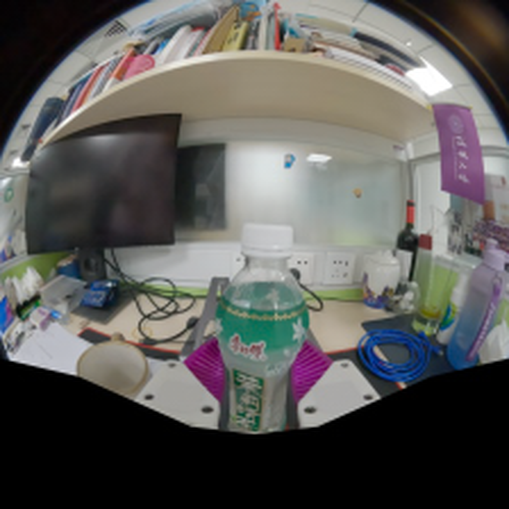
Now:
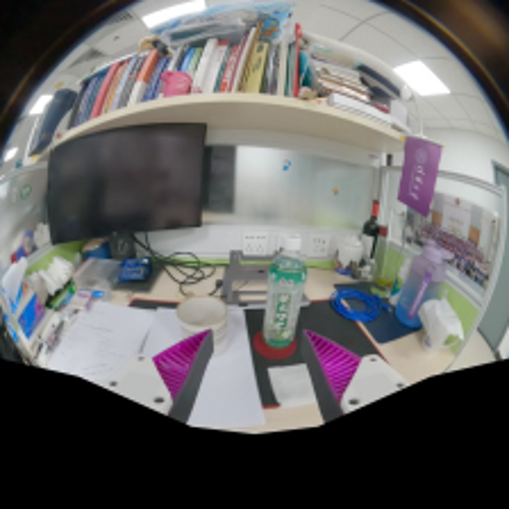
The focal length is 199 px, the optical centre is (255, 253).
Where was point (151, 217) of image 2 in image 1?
[114, 229]
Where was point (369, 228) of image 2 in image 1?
[404, 240]
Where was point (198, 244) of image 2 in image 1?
[178, 268]
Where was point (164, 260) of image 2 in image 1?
[136, 286]
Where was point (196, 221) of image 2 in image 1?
[169, 237]
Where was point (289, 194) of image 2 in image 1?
[296, 199]
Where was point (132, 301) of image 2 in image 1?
[84, 330]
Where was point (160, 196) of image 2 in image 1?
[124, 203]
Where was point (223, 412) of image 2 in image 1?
out of view
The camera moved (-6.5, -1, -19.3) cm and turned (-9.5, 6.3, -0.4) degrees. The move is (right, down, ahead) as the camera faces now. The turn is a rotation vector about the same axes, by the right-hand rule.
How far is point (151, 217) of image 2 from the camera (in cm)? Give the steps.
Same point in image 1: (114, 229)
Lens distortion: too large to triangulate
Depth ≈ 51.7 cm
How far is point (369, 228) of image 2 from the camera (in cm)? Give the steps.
Same point in image 1: (404, 240)
Lens distortion: too large to triangulate
Depth ≈ 63.1 cm
